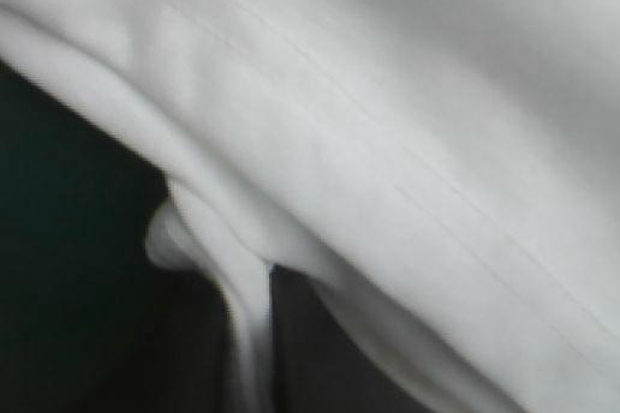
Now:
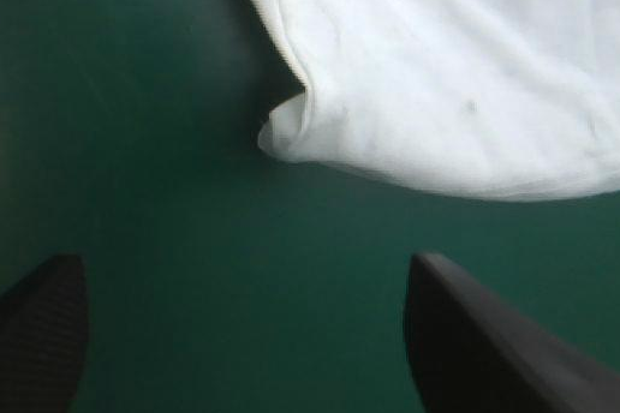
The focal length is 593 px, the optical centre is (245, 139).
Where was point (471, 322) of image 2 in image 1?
on the gripper
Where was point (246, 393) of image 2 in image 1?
out of view
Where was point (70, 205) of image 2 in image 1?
out of view
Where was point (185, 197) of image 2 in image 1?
out of view
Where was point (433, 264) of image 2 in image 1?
on the gripper
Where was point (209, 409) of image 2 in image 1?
out of view
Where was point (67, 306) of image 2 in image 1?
on the gripper
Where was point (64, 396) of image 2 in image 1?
on the gripper
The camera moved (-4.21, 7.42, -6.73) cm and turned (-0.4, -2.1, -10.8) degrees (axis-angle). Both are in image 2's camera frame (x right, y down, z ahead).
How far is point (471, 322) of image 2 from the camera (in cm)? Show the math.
Match in image 1: it moves with the camera, so can't triangulate
Estimated depth ≈ 9.1 cm
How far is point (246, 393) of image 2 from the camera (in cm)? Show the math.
Match in image 1: out of view, so can't triangulate
Estimated depth ≈ 21.7 cm
